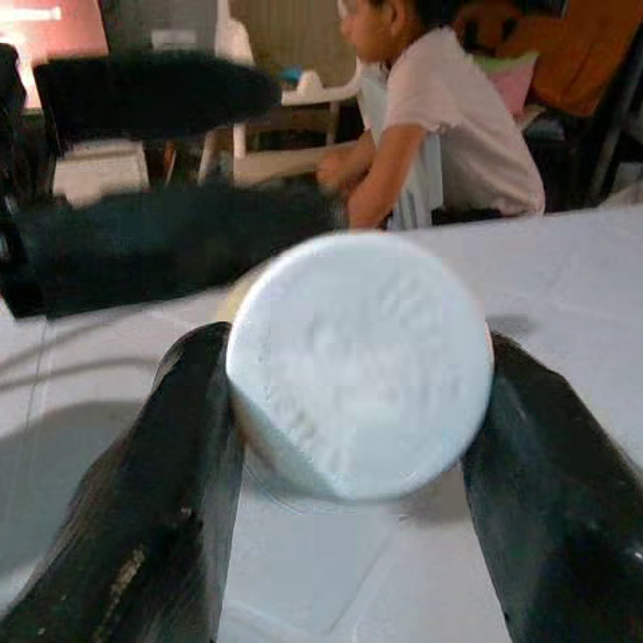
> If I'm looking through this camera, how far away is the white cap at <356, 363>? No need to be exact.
8 centimetres
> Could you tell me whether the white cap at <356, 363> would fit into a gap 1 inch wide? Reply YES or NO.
NO
